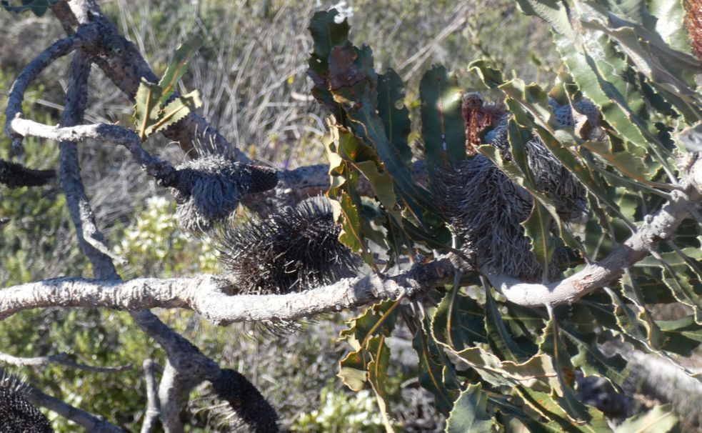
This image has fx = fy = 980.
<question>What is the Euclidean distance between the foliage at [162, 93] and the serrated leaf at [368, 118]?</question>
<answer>~7.0 in</answer>
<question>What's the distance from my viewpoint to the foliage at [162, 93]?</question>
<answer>I'd say 31.5 in.</answer>
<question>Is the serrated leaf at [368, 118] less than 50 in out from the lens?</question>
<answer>yep</answer>
